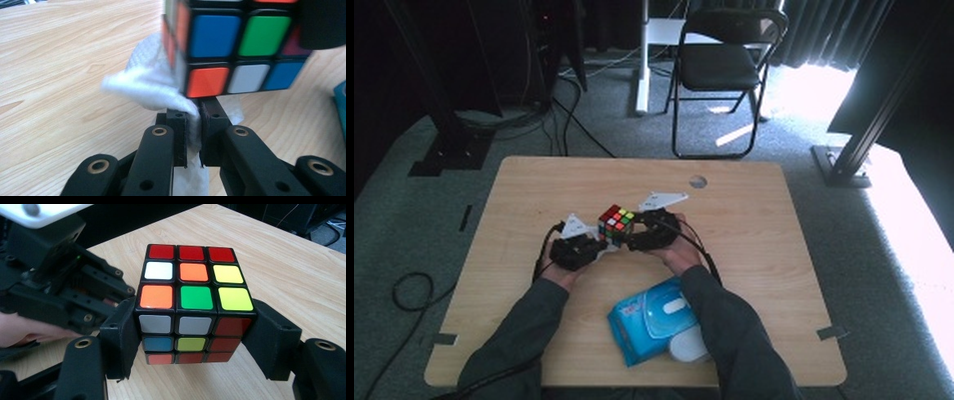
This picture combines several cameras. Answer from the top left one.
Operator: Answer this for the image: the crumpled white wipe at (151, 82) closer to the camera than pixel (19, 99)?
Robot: Yes
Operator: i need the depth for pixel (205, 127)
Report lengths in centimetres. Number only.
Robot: 7.5
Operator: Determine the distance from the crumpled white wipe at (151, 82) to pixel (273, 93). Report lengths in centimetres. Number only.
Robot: 16.5
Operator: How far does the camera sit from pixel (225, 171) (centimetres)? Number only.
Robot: 7.4
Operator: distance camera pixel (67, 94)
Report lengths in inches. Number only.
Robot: 6.9
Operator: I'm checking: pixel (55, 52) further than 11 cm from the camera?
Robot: Yes
